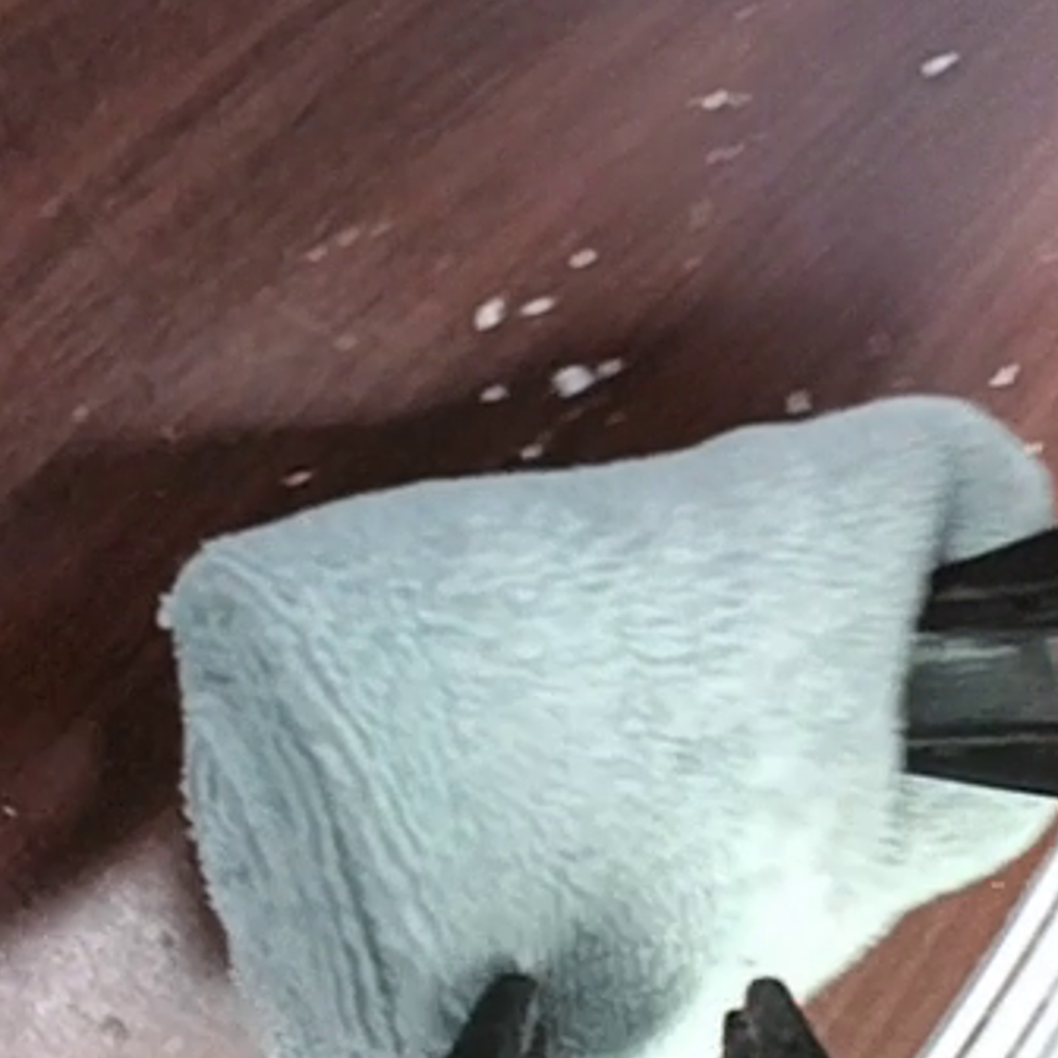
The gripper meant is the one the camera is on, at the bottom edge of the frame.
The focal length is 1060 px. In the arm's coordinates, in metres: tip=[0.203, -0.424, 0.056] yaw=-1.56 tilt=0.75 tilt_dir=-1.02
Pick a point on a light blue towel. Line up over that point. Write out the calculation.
Light blue towel: pixel (555, 725)
Spot straight below the gripper: (615, 1008)
Gap right in the picture ≈ -0.002 m
Gap up in the picture ≈ 0.029 m
Picture right, in the arm's axes = (cos(yaw), sin(yaw)) = (cos(-1.56), sin(-1.56)) = (0.011, -1.000)
Picture up, in the arm's axes = (-sin(yaw), cos(yaw)) = (1.000, 0.011)
Move = gap right × picture right + gap up × picture up = -0.002 × (0.011, -1.000) + 0.029 × (1.000, 0.011) = (0.029, 0.002) m
Goal = tip + move = (0.203, -0.424) + (0.029, 0.002) = (0.232, -0.422) m
Length of the move = √(0.029² + 0.002²) = 0.029 m
Already lined up (within 0.02 m)? 0.029 ≥ 0.02, so no
